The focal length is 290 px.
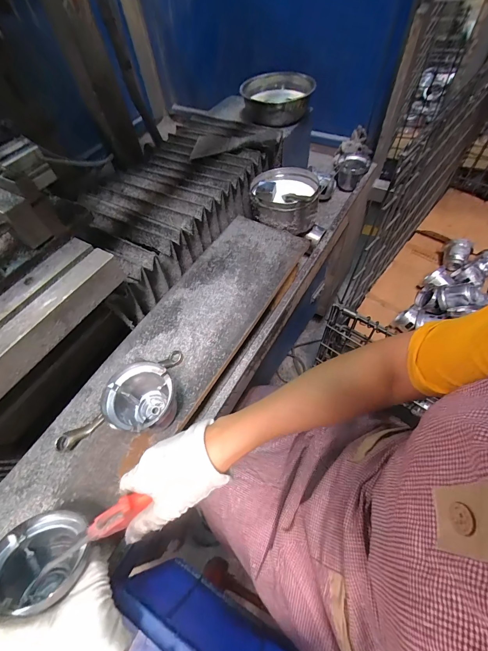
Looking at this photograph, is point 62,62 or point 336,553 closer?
point 336,553

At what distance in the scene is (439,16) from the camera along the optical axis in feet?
3.478

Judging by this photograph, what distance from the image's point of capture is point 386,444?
15.15 inches

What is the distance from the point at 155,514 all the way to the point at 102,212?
21.88 inches

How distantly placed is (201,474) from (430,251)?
1.146 metres

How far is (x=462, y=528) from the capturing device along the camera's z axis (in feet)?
0.590

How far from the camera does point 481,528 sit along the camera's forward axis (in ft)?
0.546

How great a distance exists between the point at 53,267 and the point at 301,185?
566 millimetres

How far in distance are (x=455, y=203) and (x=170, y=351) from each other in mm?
1309

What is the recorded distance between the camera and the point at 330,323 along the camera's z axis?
85.1 centimetres

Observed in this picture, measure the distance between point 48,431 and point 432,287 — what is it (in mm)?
1035

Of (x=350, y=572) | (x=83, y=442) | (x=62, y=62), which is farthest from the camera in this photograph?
(x=62, y=62)

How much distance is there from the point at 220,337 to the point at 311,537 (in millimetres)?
316

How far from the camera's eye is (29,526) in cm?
32.9

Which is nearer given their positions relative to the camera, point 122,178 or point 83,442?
point 83,442

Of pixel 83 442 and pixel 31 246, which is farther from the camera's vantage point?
pixel 83 442

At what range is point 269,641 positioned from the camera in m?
0.461

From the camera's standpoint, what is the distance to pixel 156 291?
0.577 metres

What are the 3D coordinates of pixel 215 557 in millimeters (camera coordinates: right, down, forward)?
(-84, 688, 872)

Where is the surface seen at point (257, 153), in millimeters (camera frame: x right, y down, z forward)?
(30, -383, 655)

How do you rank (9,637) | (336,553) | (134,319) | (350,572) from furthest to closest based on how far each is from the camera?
(134,319) > (336,553) > (350,572) > (9,637)

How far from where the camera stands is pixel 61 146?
0.634m

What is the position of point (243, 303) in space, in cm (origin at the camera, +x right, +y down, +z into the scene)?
(0.0, -4.1, 55.1)
